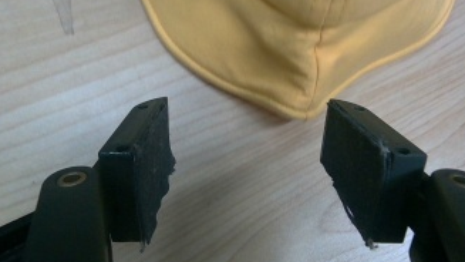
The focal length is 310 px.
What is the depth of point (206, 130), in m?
0.15
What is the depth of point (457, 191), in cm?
6.2
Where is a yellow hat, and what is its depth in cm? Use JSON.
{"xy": [282, 16], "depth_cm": 12.0}
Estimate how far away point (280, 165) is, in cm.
14.6
